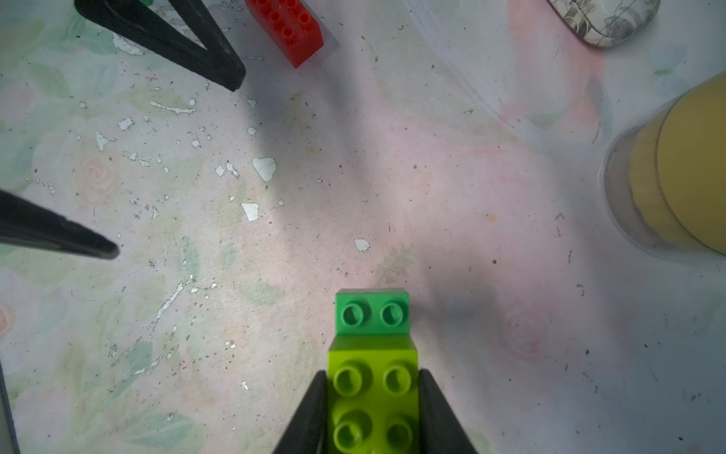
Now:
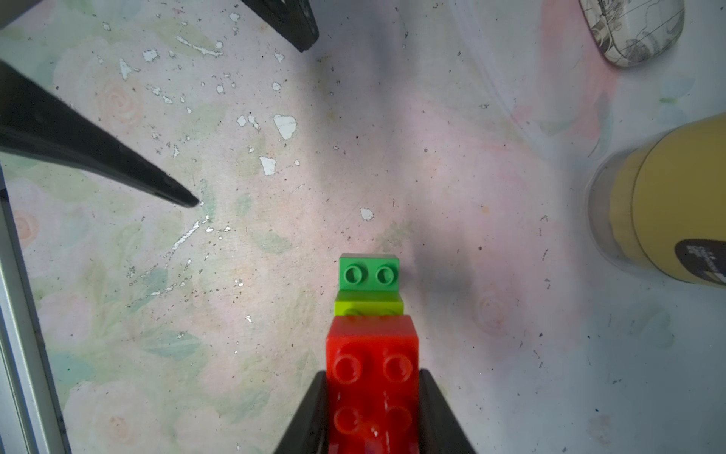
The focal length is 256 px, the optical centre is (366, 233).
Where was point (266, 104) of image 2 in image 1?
[243, 150]
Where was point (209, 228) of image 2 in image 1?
[194, 288]
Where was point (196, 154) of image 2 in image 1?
[175, 212]
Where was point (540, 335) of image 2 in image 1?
[586, 352]
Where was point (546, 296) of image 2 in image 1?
[582, 304]
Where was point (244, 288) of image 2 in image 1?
[236, 350]
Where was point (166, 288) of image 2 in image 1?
[151, 363]
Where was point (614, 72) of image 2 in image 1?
[598, 55]
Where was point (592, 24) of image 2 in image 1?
[564, 13]
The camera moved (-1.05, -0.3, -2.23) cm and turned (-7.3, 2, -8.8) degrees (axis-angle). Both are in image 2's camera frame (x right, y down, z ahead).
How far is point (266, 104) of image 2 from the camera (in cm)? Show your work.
In image 1: (243, 150)
Lens distortion: small, but non-square pixels can throw off triangulation
Depth: about 22.6 cm
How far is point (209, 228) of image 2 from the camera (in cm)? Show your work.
In image 1: (194, 288)
Lens distortion: small
Without the rotation = (194, 288) rotated by (7.3, -2, 8.8) degrees = (179, 228)
Parallax in x = 179 - 209 = -30 px
Pixels from centre = 179 - 366 = -187 px
Depth = (focal length * move right - pixels from centre * move ahead) / parallax = (256 * (-1.05) - (-187) * (-2.23)) / (-30) = (-268.8 - 417.01) / (-30) = -685.81 / (-30) = 22.9 cm
